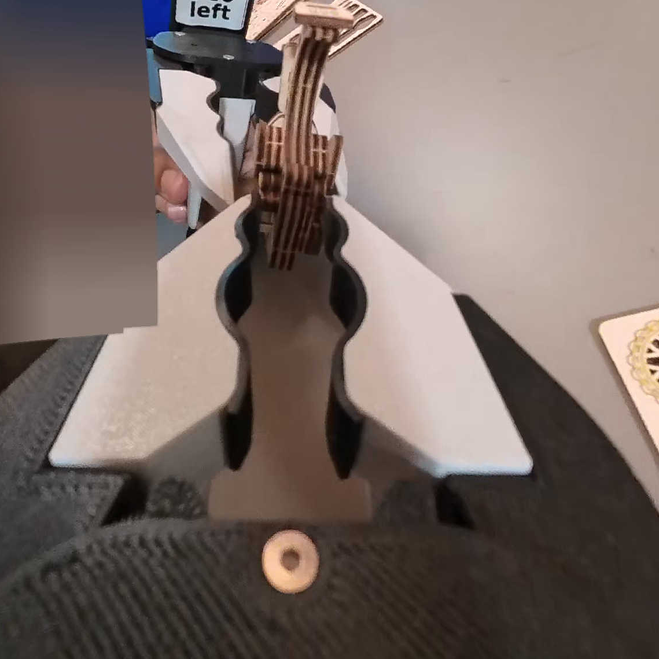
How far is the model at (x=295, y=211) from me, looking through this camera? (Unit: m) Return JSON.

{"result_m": 0.144}

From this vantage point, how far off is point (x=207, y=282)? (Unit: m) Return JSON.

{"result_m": 0.094}

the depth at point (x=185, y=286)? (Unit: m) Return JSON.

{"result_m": 0.093}

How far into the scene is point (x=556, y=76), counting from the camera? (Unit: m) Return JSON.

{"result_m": 0.238}

